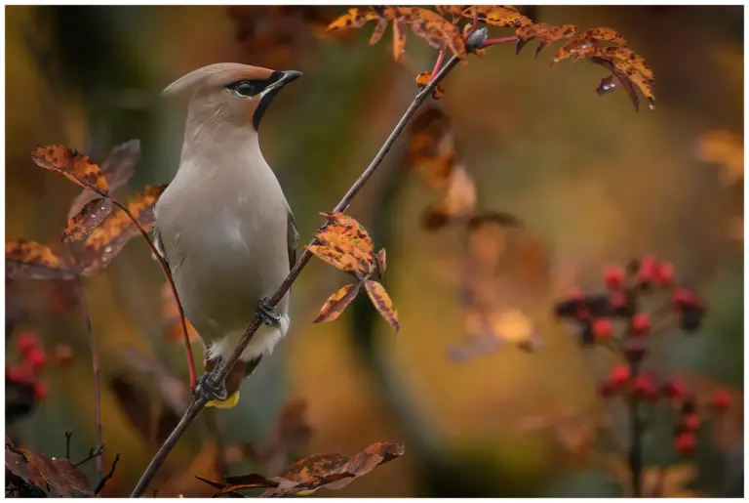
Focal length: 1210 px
What's the actual width across the thin twig @ (x=97, y=377)?
0.3 cm
Any idea how wide the waxwing bird is?
6.6 cm
Quick check: the berry cluster @ (x=635, y=341) wider than 4.7 cm? True or false?
true
How long would a straight line from the thin twig @ (x=97, y=377) to the waxwing bird @ (x=227, y=221) be?
11.1 cm
What's the distance to the thin twig @ (x=97, y=377) from the camera position?
61.9 cm
